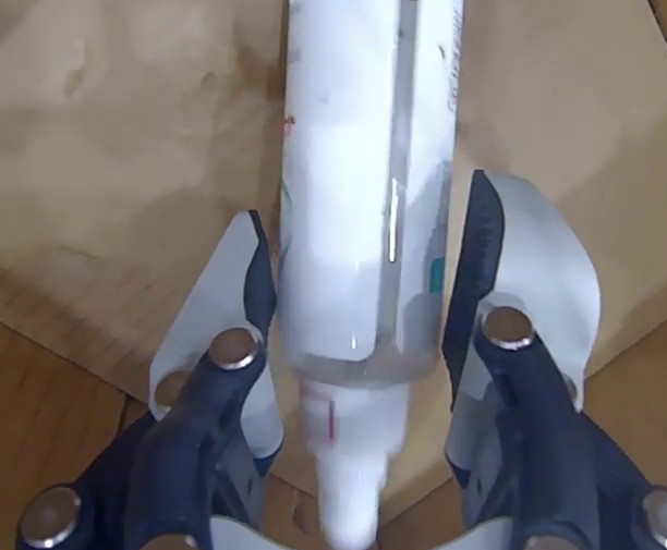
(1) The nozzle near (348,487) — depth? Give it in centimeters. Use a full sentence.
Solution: Measured from the camera, the nozzle near (348,487) is 13 cm away.
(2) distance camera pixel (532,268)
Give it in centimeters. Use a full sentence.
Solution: Pixel (532,268) has a depth from the camera of 9 cm.
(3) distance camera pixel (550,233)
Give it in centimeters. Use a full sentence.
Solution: In camera coordinates, pixel (550,233) has a depth of 10 cm.
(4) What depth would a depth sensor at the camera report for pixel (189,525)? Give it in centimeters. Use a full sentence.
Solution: The range from the camera to pixel (189,525) is 7 cm.
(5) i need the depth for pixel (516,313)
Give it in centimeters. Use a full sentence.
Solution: The photo places pixel (516,313) at a depth of 9 cm.
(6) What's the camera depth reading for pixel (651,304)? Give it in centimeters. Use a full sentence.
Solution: The z-distance from the camera to pixel (651,304) is 23 cm.
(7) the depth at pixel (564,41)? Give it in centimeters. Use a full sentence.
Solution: Pixel (564,41) sits 15 cm from the camera.
